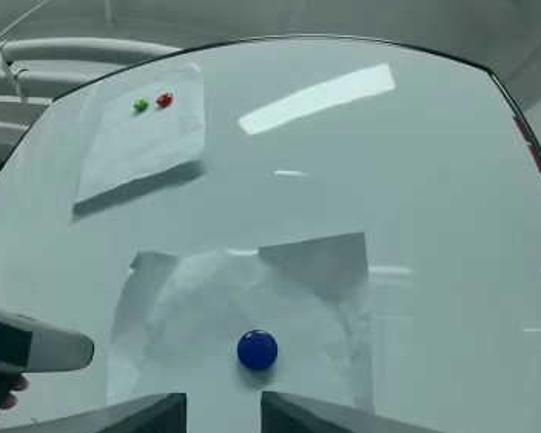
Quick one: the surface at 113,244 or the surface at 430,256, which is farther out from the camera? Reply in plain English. Between the surface at 430,256 and the surface at 113,244, the object deeper in the scene is the surface at 113,244.
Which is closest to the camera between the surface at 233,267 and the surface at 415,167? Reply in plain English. In the depth comparison of the surface at 233,267 and the surface at 415,167, the closer one is the surface at 233,267.
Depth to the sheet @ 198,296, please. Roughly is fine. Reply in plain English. The distance from the camera to the sheet @ 198,296 is 18 cm.
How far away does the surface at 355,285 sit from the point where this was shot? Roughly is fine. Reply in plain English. Looking through the camera, the surface at 355,285 is about 17 cm away.
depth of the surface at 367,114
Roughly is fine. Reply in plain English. The distance between the lens and the surface at 367,114 is 29 cm.
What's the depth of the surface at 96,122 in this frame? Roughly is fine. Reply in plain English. The camera is separated from the surface at 96,122 by 39 cm.
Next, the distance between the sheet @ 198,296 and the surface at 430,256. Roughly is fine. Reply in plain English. Straight-line distance, the sheet @ 198,296 to the surface at 430,256: 20 cm.
